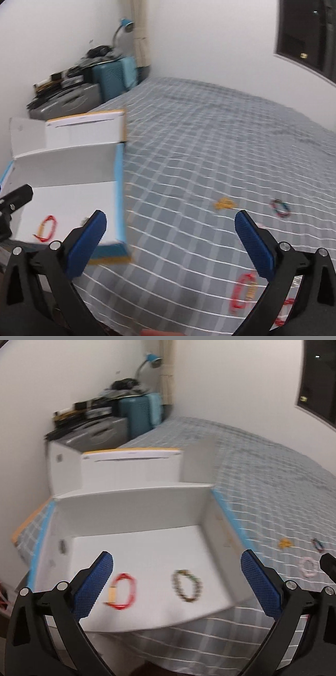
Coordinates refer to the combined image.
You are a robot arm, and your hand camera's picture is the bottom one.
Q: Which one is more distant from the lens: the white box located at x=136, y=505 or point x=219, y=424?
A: Point x=219, y=424.
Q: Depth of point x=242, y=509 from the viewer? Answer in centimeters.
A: About 46.4 cm.
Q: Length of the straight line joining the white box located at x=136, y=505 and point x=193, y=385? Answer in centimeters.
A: About 117.4 cm.
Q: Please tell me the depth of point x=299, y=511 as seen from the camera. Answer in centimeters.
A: About 49.9 cm.
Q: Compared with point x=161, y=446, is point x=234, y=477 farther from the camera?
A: No.
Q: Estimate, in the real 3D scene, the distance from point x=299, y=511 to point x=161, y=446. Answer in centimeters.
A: About 72.6 cm.
